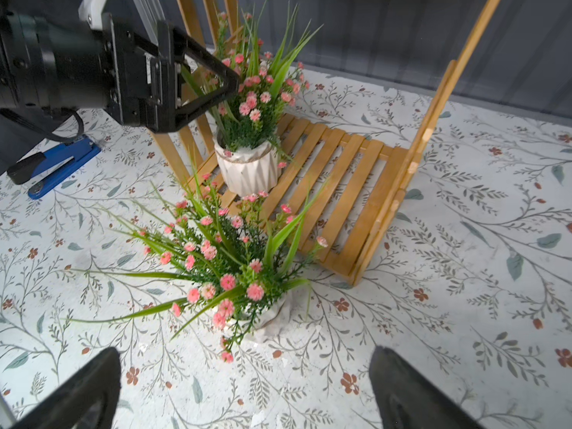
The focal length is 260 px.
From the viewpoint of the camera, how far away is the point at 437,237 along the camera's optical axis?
368 mm

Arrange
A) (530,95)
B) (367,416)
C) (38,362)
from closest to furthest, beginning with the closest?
1. (367,416)
2. (38,362)
3. (530,95)

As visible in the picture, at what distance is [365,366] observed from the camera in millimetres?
293

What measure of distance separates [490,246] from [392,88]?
317mm

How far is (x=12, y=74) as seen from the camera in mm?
144

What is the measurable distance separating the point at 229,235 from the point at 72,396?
16.2 cm

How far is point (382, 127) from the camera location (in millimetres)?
477

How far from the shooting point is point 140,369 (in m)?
0.291

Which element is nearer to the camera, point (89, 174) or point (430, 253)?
point (430, 253)

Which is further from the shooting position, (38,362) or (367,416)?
(38,362)

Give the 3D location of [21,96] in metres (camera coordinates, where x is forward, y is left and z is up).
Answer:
(0.154, 0.181, 0.076)

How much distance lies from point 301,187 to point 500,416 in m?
0.307

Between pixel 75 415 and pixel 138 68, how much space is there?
196 millimetres

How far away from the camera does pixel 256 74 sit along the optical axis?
277mm

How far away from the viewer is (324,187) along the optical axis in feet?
1.280

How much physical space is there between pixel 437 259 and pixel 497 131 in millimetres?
248

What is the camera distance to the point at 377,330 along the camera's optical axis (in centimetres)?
31.2

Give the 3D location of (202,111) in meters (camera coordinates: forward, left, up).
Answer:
(0.210, 0.071, 0.081)

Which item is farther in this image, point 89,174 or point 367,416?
point 89,174

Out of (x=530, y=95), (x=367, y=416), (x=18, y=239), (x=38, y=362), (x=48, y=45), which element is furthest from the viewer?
(x=530, y=95)

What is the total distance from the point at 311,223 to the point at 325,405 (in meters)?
0.195

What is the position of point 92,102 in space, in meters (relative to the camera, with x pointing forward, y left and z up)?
(0.184, 0.151, 0.082)

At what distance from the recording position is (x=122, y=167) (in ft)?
1.512
